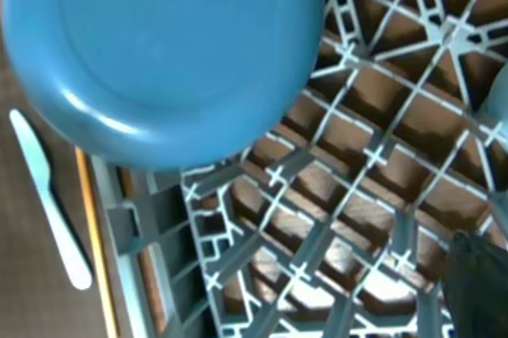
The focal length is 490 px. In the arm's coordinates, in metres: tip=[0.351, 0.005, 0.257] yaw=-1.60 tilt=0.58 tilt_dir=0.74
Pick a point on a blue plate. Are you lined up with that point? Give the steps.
Blue plate: pixel (163, 8)
Going straight down, the gripper lands at: (356, 143)
Error right in the image ≈ -0.085 m
Error up in the image ≈ 0.079 m
Image right, in the arm's axes = (cos(yaw), sin(yaw)) = (cos(-1.60), sin(-1.60)) = (-0.029, -1.000)
Image up, in the arm's axes = (-sin(yaw), cos(yaw)) = (1.000, -0.029)
Move = error right × image right + error up × image up = -0.085 × (-0.029, -1.000) + 0.079 × (1.000, -0.029) = (0.081, 0.083) m
Goal = tip + move = (0.351, 0.005) + (0.081, 0.083) = (0.432, 0.088) m
Length of the move = √(0.081² + 0.083²) = 0.116 m
Lined up (within 0.02 m)? 0.116 ≥ 0.02, so no
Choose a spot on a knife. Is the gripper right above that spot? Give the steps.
Knife: pixel (68, 246)
Going straight down, the gripper lands at: (356, 143)
Error right in the image ≈ -0.240 m
Error up in the image ≈ -0.104 m
Image right, in the arm's axes = (cos(yaw), sin(yaw)) = (cos(-1.60), sin(-1.60)) = (-0.029, -1.000)
Image up, in the arm's axes = (-sin(yaw), cos(yaw)) = (1.000, -0.029)
Move = error right × image right + error up × image up = -0.240 × (-0.029, -1.000) + (-0.104) × (1.000, -0.029) = (-0.097, 0.243) m
Goal = tip + move = (0.351, 0.005) + (-0.097, 0.243) = (0.254, 0.248) m
Length of the move = √((-0.097)² + 0.243²) = 0.262 m
Lined up (within 0.02 m)? 0.262 ≥ 0.02, so no
